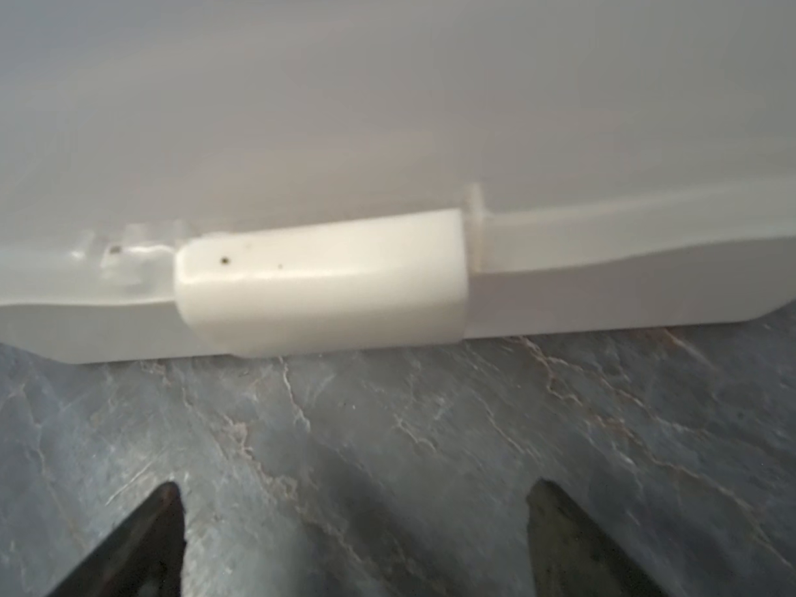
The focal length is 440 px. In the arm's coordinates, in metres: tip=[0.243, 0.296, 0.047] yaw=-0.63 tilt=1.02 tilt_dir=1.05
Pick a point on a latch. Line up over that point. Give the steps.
Latch: at (322, 287)
Where the gripper would land: (372, 523)
Offset right in the image ≈ 0.003 m
Offset up in the image ≈ 0.027 m
Image right, in the arm's axes = (cos(yaw), sin(yaw)) = (cos(-0.63), sin(-0.63)) = (0.808, -0.589)
Image up, in the arm's axes = (-sin(yaw), cos(yaw)) = (0.589, 0.808)
Move = offset right × image right + offset up × image up = 0.003 × (0.808, -0.589) + 0.027 × (0.589, 0.808) = (0.018, 0.020) m
Target = tip + move = (0.243, 0.296) + (0.018, 0.020) = (0.261, 0.316) m
Length of the move = √(0.018² + 0.020²) = 0.027 m
Lined up before the move (within 0.02 m)? 0.027 ≥ 0.02, so no
